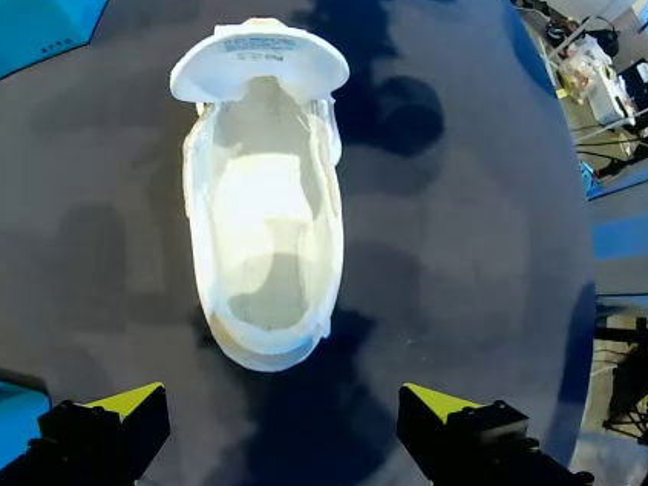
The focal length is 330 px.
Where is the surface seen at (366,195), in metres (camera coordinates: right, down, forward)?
(0.038, -0.042, 0.281)

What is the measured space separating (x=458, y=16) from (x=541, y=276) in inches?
14.22

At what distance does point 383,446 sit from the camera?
25.0cm

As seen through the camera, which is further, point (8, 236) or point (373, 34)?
point (373, 34)

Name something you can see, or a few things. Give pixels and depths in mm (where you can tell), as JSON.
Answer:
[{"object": "tongue", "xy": [259, 59], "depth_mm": 120}, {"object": "white shoe", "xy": [259, 236]}]

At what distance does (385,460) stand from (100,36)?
57.1 cm

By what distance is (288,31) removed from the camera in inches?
4.08

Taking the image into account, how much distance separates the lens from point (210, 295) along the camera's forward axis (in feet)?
0.506

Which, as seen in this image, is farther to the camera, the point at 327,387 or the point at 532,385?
the point at 532,385

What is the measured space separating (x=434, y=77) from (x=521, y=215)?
17.7 cm

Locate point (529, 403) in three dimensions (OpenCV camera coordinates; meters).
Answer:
(0.239, 0.172, 0.279)

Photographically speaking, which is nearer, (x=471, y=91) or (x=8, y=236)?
(x=8, y=236)

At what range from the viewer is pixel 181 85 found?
0.117 meters

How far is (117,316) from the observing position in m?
0.232

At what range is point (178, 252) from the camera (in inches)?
9.81

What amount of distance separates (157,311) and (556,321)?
0.418 meters

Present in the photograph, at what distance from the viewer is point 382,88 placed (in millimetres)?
303

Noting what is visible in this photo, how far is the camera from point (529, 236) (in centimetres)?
30.5
